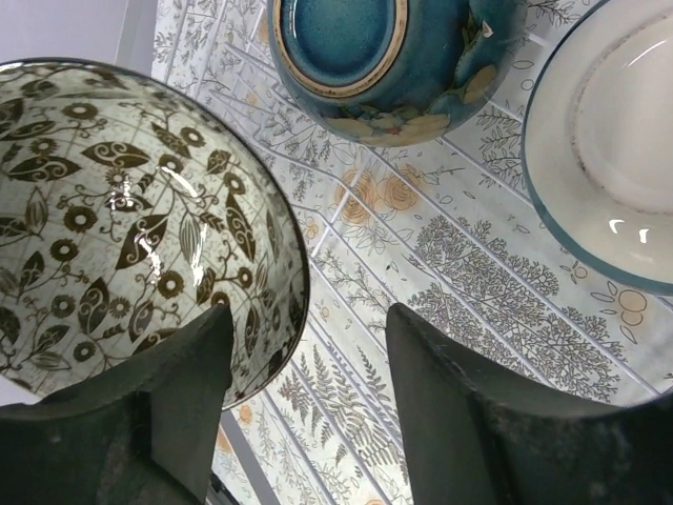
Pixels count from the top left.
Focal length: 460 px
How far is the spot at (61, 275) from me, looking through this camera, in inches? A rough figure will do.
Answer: about 6in
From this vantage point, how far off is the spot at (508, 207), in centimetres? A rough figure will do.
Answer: about 25cm
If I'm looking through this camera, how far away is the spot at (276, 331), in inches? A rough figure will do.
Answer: about 6in
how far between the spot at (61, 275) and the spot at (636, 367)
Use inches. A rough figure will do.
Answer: about 10in
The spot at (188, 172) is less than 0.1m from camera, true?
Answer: no
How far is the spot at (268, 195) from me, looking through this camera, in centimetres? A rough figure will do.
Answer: about 14cm
